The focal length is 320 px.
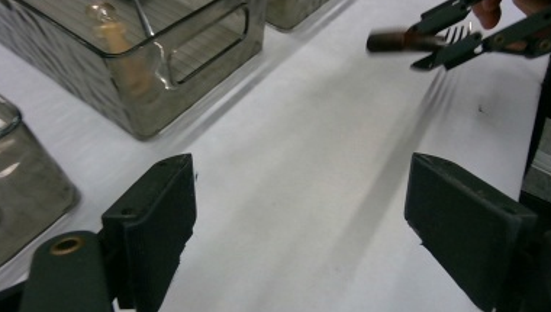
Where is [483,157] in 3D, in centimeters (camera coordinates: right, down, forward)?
(16.9, 0.1, 25.3)

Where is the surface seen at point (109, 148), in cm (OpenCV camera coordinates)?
(-11.8, -0.5, 22.2)

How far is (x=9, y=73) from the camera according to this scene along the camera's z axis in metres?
0.252

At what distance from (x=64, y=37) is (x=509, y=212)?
8.64 inches

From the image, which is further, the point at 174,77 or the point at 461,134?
the point at 461,134

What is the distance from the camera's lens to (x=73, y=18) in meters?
0.297

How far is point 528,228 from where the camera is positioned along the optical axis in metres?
0.064

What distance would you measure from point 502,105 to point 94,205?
349 mm

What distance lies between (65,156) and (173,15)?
179 mm

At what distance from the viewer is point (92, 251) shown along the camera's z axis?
2.42 inches

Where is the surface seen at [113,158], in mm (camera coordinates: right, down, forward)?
(-112, 2, 218)

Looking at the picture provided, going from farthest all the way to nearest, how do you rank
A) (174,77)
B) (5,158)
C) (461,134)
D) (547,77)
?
(547,77)
(461,134)
(174,77)
(5,158)

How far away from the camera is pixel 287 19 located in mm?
311

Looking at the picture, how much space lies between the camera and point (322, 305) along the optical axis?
17.8cm

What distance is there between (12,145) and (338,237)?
179 millimetres

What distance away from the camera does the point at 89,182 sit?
206 millimetres

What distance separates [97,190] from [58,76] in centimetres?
10.2

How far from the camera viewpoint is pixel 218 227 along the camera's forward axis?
7.80 inches

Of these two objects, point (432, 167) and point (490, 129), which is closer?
point (432, 167)

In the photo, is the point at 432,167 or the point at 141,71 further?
the point at 141,71

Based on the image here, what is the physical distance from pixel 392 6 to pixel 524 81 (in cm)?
16.5

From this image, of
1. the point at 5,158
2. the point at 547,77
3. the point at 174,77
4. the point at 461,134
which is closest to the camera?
the point at 5,158

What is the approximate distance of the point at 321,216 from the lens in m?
0.209
